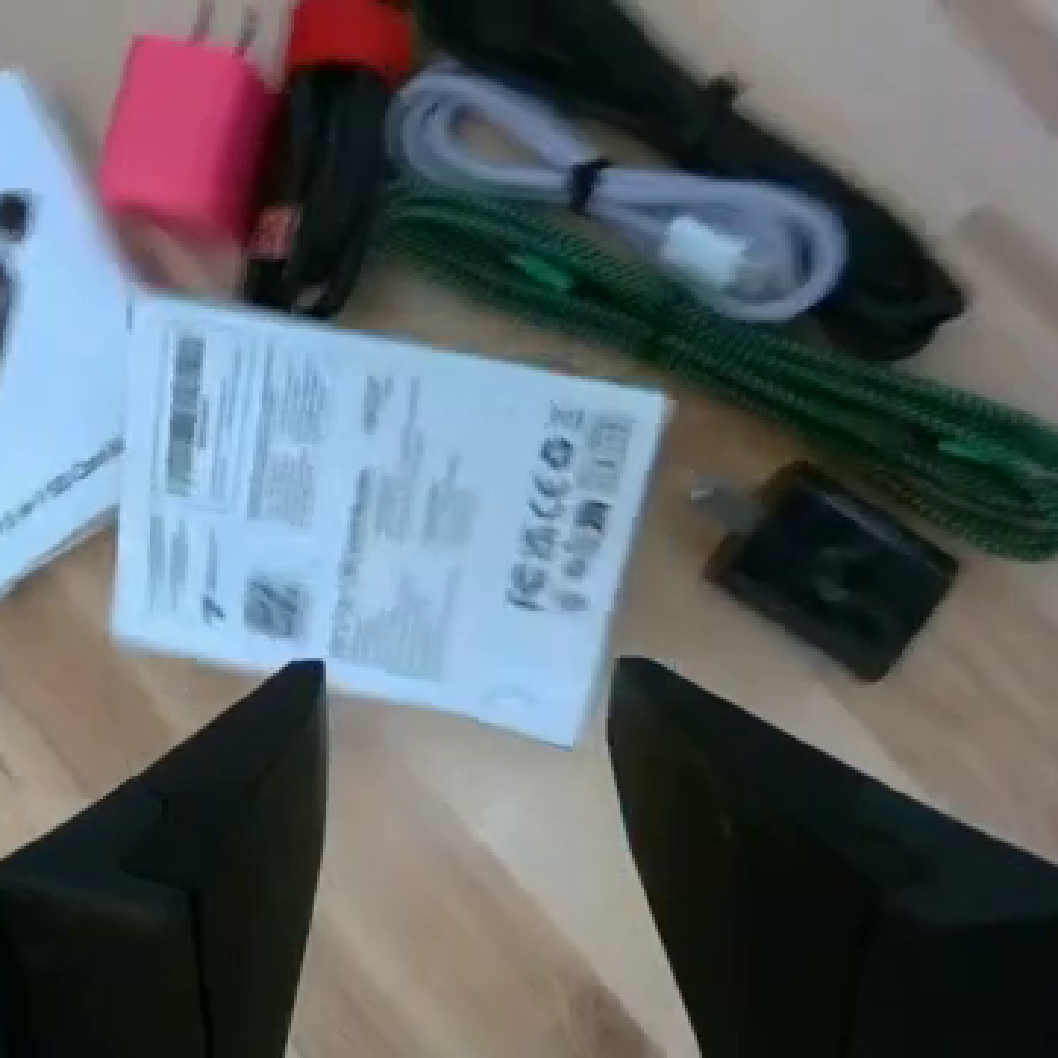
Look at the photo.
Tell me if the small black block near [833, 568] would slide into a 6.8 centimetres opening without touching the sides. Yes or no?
Yes.
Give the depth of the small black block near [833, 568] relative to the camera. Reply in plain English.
Measured from the camera, the small black block near [833, 568] is 7.5 inches away.
